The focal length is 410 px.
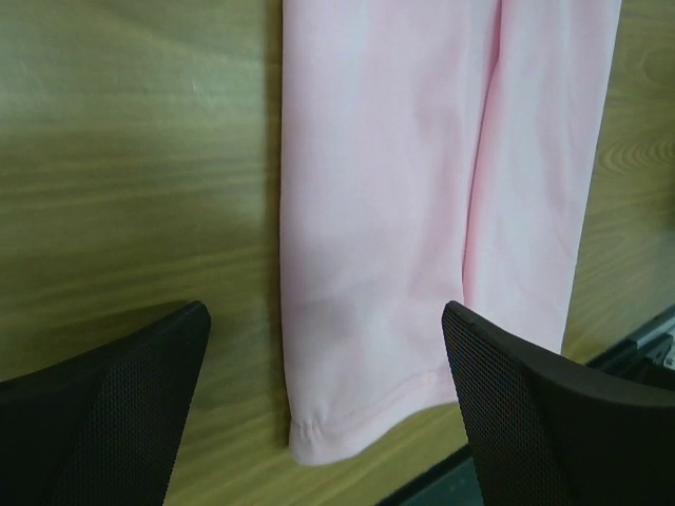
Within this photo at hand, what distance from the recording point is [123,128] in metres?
0.124

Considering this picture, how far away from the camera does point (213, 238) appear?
0.148 metres

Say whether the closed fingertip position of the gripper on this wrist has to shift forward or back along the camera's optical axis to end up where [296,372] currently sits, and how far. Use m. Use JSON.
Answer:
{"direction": "forward", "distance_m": 0.030}

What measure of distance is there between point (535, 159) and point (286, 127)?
17.7 centimetres

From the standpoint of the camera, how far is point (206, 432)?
16.4 cm

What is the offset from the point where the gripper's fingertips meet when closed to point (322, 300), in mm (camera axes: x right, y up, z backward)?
(-2, 0, -33)

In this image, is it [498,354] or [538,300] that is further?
[538,300]

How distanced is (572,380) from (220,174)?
121 mm

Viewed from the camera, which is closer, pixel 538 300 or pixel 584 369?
pixel 584 369

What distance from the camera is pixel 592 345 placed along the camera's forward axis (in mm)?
381

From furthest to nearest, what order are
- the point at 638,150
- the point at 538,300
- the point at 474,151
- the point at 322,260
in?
the point at 638,150 → the point at 538,300 → the point at 474,151 → the point at 322,260

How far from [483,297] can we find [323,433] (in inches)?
5.05

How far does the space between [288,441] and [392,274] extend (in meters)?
0.092

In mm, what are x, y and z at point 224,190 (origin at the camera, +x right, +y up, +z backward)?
(-41, 24, -147)

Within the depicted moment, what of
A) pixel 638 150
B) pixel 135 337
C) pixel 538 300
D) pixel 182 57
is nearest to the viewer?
pixel 135 337

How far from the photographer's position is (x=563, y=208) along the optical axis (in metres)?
0.292

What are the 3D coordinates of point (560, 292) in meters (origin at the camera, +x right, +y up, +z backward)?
(0.161, -0.025, -0.299)

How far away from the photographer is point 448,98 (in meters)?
0.200

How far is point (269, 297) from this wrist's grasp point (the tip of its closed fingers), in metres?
0.029

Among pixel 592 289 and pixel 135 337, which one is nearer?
pixel 135 337

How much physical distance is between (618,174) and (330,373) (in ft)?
0.990

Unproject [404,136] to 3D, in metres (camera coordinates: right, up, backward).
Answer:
(0.029, 0.056, -0.189)

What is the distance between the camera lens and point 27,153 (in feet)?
0.368

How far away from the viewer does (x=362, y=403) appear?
8.06 inches

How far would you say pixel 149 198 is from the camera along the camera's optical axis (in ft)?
0.436

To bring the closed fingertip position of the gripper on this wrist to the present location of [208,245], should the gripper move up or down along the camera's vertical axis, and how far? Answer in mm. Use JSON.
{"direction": "up", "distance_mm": 23}
